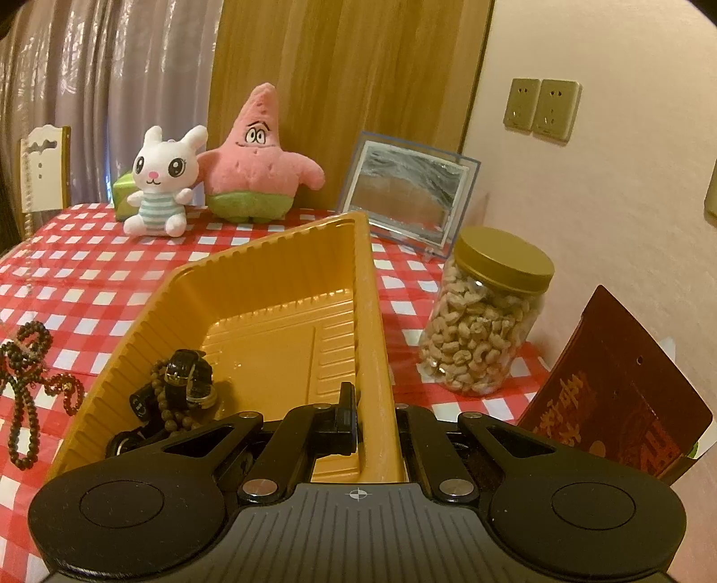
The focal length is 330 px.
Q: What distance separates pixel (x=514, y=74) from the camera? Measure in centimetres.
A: 39.7 centimeters
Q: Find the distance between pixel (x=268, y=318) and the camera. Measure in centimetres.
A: 27.9 centimeters
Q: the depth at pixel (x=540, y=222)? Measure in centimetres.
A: 38.3 centimeters
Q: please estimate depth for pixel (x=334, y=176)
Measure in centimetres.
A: 60.1 centimeters
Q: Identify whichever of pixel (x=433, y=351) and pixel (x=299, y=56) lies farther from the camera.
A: Pixel (x=299, y=56)
